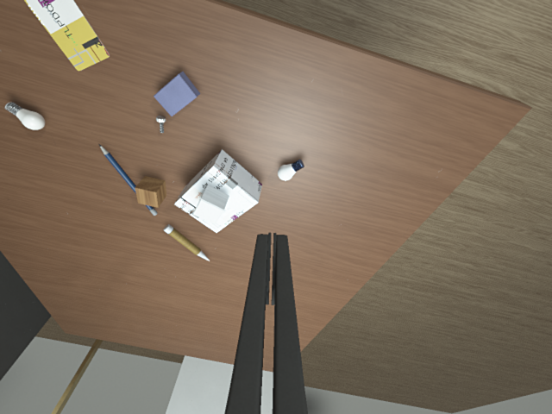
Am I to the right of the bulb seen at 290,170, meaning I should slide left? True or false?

false

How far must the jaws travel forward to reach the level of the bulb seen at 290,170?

0.233 metres

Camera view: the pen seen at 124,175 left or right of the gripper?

left

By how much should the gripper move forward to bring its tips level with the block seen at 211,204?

0.178 metres

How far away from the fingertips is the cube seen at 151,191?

0.350 metres

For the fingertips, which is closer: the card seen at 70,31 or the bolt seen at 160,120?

the bolt

